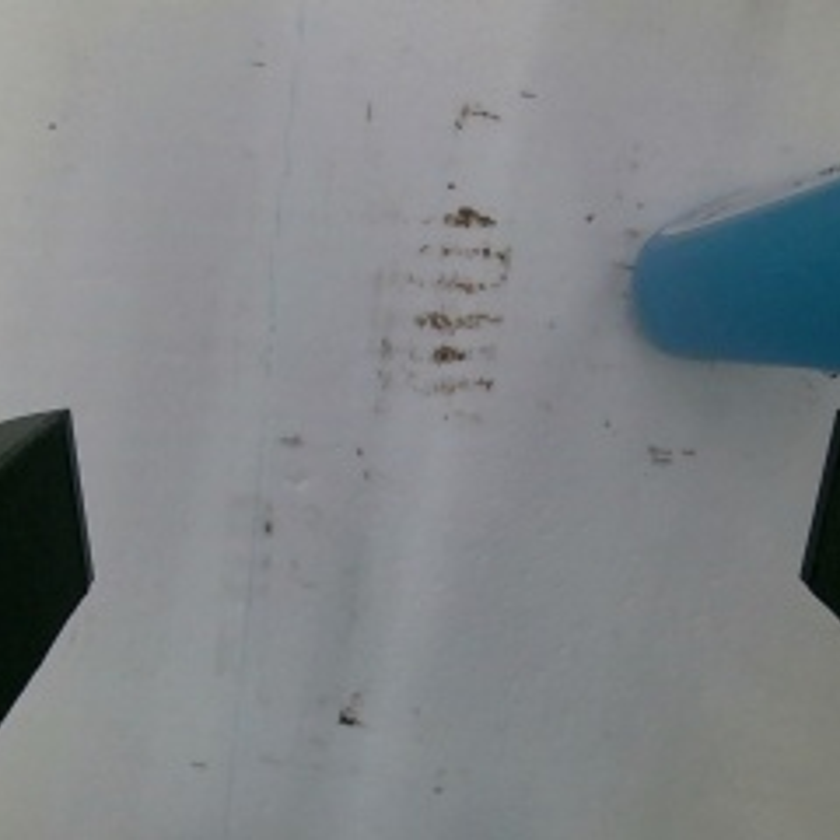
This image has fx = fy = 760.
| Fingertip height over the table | 147 mm. |
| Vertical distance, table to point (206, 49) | 0 mm. |
